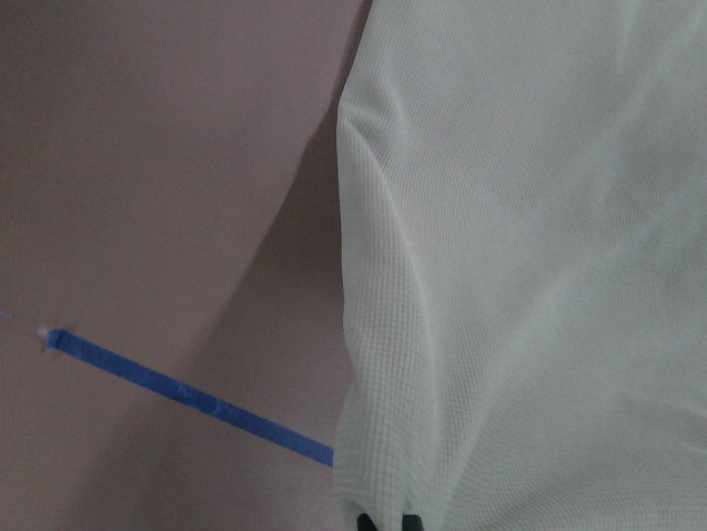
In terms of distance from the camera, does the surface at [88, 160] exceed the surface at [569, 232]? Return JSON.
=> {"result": false}
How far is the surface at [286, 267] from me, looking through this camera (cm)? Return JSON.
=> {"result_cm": 27.0}
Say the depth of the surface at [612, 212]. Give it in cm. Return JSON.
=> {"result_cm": 31.0}
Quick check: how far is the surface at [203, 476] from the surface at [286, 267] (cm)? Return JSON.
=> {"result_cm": 11.4}
